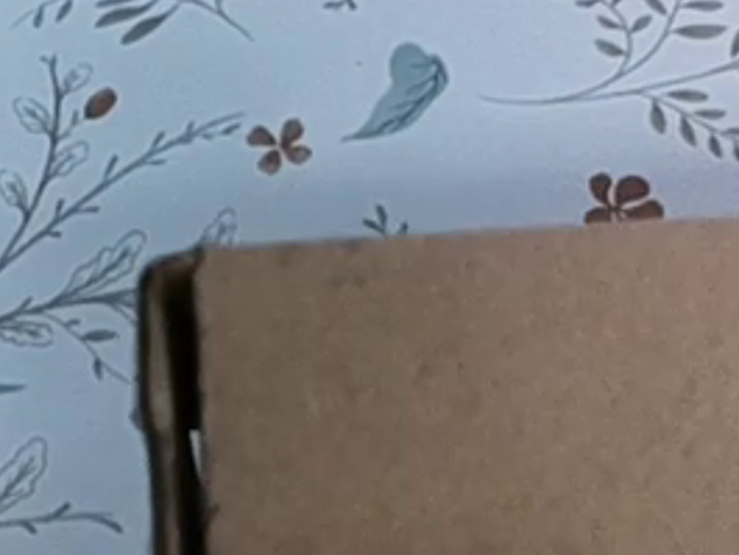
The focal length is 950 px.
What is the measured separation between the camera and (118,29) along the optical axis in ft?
0.641

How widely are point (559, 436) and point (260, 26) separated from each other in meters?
0.157

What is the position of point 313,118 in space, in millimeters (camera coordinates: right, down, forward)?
(-11, -32, 188)

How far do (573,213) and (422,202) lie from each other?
0.097 ft

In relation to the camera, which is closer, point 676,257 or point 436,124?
point 676,257

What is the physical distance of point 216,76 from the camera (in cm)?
19.1

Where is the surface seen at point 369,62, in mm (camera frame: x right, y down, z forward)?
(0, -44, 194)

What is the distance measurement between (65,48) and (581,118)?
0.110m

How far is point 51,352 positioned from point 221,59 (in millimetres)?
71

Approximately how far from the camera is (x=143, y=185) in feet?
0.589

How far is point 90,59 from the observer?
0.629ft

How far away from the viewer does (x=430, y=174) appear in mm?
184

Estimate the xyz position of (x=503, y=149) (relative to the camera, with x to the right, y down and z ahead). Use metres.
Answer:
(0.027, -0.025, 0.187)

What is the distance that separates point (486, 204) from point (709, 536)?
5.12 inches

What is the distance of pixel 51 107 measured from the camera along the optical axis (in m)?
0.186

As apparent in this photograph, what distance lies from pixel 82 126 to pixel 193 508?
14.7 cm

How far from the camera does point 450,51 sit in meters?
0.196

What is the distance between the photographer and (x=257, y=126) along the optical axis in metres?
0.186

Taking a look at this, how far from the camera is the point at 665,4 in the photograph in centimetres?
20.5

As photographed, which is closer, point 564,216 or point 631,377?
point 631,377

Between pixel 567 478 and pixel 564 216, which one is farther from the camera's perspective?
pixel 564 216
